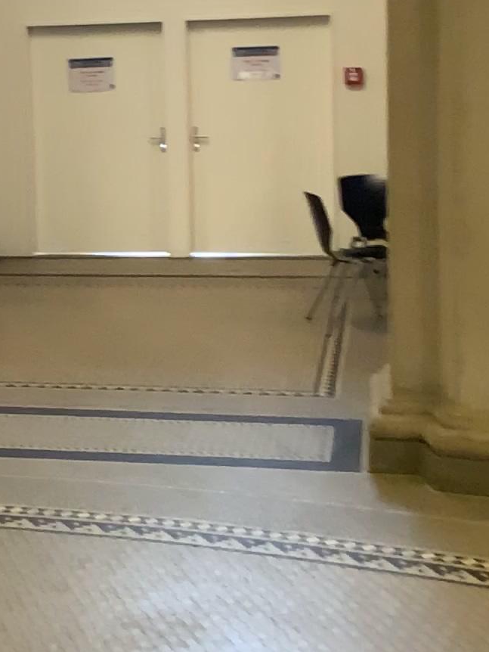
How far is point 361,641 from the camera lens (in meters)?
3.39

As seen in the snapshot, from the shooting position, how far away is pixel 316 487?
456cm

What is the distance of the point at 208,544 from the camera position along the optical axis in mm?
4017

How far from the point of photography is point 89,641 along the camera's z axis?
11.0ft

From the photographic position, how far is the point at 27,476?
4631 millimetres

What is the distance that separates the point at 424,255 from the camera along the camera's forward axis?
15.4 ft

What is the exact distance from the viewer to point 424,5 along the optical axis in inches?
175

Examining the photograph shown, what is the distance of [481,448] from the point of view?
449 cm

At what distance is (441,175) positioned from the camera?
180 inches

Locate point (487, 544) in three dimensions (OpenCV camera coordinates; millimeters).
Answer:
(761, 682, 4035)
